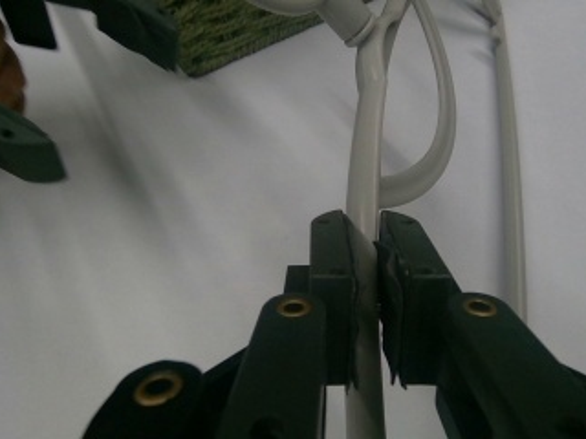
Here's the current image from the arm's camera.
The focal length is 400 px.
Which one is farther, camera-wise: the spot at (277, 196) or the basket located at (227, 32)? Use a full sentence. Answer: When the spot at (277, 196) and the basket located at (227, 32) are compared by camera distance, the farther is the basket located at (227, 32).
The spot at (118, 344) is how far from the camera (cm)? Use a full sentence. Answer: The distance from the camera to the spot at (118, 344) is 17.8 cm.
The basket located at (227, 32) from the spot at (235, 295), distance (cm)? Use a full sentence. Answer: The distance separating the basket located at (227, 32) and the spot at (235, 295) is roughly 17.2 cm.
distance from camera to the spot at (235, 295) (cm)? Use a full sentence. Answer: Relative to the camera, the spot at (235, 295) sits at a depth of 18.1 cm.
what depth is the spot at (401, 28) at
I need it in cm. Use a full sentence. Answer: The spot at (401, 28) lies at roughly 26.8 cm from the camera.
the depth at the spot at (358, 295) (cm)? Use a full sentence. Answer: The camera sees the spot at (358, 295) at a depth of 8.6 cm.
